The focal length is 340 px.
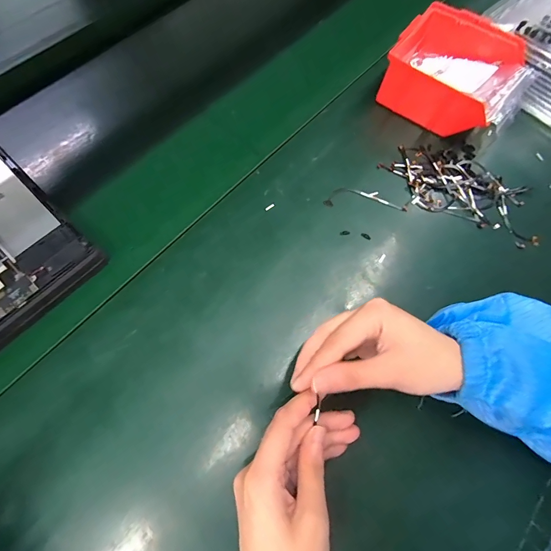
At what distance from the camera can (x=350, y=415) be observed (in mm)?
260

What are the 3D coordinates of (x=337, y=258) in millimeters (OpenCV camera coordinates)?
(63, -19, 351)

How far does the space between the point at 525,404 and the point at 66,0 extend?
3.397 feet

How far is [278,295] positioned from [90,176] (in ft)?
0.86

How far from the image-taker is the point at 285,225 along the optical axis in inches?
14.20

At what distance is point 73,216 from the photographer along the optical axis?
357mm

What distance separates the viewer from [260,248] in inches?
13.82

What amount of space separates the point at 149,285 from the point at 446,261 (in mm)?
299

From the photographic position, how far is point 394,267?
353 millimetres

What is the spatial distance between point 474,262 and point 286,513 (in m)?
0.29

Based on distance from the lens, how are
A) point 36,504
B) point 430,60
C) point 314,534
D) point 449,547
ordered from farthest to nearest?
point 430,60 > point 449,547 > point 36,504 > point 314,534

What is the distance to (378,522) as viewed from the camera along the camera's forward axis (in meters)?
0.37

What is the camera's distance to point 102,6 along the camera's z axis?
2.386ft

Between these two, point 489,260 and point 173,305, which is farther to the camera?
point 489,260

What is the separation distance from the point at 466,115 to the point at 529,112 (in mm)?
125

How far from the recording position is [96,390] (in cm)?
29.1

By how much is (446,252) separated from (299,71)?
277 millimetres

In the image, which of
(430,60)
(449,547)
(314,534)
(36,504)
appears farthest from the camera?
(430,60)

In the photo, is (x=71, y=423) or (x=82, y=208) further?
(x=82, y=208)

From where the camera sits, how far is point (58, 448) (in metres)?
0.28

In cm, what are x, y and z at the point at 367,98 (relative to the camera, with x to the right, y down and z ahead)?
(11.6, -22.6, 42.7)

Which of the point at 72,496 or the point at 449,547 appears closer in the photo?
the point at 72,496

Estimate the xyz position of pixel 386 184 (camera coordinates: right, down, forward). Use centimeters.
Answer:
(12.6, -10.5, 39.0)
